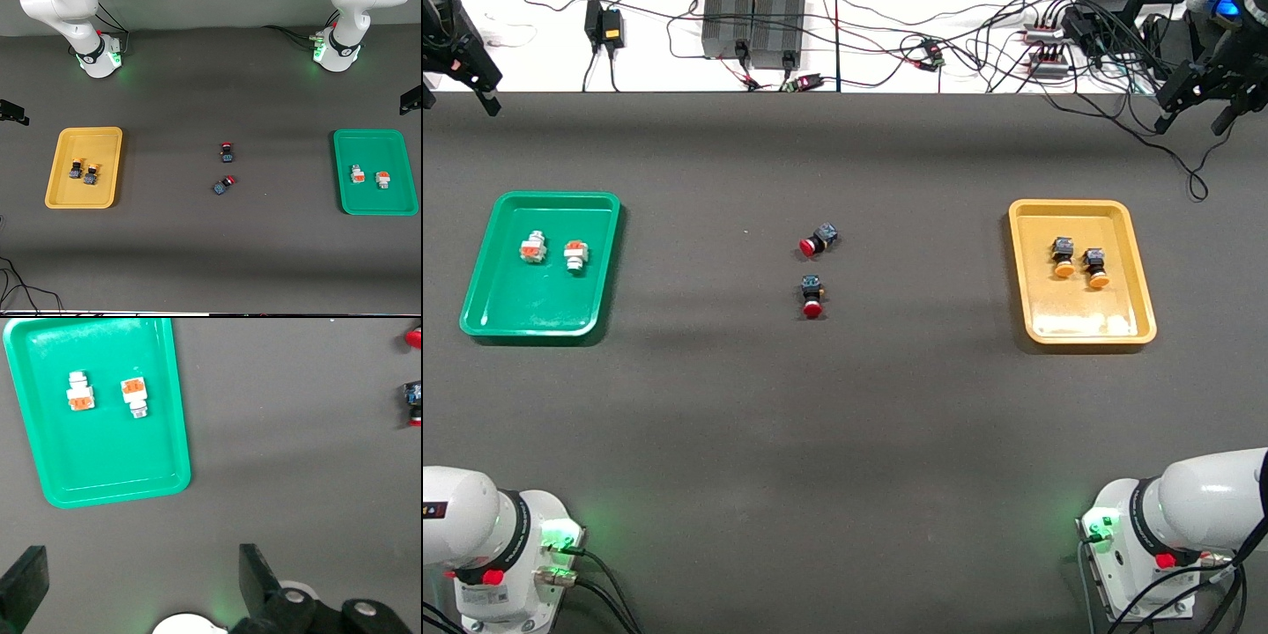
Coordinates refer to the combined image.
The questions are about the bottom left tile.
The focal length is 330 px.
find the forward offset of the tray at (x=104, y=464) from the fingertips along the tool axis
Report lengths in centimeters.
43cm
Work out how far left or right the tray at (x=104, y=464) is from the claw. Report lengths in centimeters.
left by 10cm
